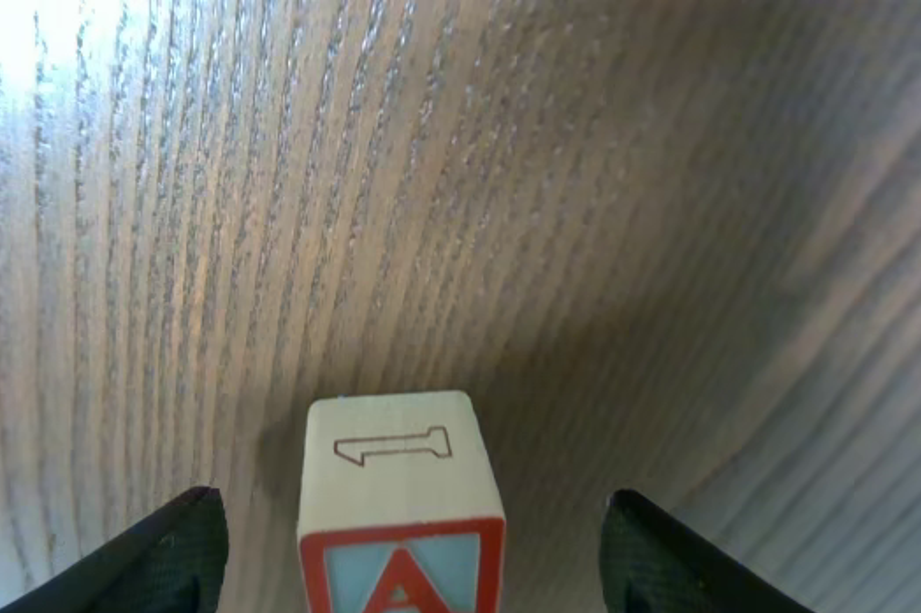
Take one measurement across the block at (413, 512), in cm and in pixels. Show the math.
Physical span ≈ 2.9 cm
Opposite edges: (299, 512), (501, 512)
Span in the image = 501 - 299 = 202 px
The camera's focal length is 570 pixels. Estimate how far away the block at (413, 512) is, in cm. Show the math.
Distance = focal length · physical span / span in the image = 570 · 2.9 / 202 = 8.2 cm
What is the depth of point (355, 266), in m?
0.092
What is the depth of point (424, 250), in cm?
9.2
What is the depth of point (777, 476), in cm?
12.6
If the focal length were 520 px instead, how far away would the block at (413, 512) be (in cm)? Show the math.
Distance = focal length · physical span / span in the image = 520 · 2.9 / 202 = 7.5 cm
